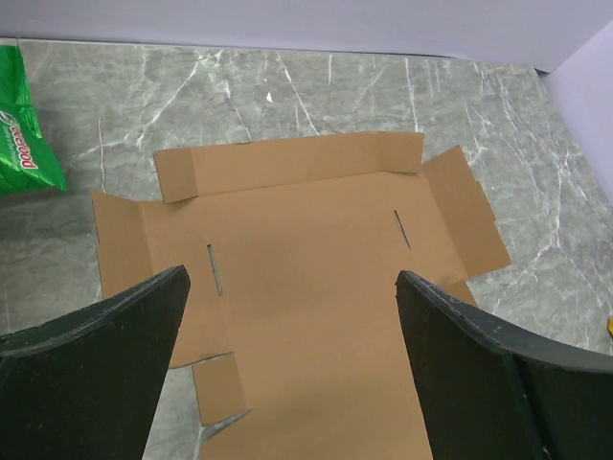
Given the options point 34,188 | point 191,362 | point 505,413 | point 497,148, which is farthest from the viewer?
point 497,148

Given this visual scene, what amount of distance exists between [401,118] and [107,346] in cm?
58.8

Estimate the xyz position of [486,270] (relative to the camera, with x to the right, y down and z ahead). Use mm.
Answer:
(237, 50, 490)

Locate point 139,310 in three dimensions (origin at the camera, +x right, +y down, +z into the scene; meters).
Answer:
(-0.048, 0.023, 0.107)

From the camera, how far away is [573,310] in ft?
1.818

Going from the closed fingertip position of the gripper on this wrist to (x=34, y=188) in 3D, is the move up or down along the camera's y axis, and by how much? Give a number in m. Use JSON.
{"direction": "up", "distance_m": 0.053}

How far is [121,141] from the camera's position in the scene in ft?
1.459

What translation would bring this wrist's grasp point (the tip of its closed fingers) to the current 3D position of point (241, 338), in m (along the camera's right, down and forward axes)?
(-0.062, 0.096, 0.250)

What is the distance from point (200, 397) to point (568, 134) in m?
0.794

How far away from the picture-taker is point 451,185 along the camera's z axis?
20.42 inches

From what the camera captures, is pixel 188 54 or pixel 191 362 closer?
pixel 191 362

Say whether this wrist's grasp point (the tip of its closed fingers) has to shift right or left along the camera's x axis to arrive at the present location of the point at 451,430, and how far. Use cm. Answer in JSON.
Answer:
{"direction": "right", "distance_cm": 4.2}

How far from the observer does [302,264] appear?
453 millimetres

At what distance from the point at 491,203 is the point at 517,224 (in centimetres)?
5.3

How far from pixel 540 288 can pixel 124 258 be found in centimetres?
56.5

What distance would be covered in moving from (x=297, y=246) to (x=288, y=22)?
1.125ft

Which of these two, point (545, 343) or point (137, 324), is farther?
point (137, 324)

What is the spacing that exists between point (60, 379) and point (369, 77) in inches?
24.82

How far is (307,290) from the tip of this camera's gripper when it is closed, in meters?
0.298

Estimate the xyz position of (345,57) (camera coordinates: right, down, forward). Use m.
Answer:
(0.066, -0.288, 0.615)

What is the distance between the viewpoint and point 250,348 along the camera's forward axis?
1.307ft

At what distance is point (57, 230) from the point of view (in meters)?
0.386

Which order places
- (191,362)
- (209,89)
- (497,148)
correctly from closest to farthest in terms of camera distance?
1. (191,362)
2. (209,89)
3. (497,148)

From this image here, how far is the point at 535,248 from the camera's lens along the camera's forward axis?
0.579m

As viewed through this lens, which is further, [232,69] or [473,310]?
[232,69]

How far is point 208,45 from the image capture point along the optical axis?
543 millimetres

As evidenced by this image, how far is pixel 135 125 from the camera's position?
0.458 m
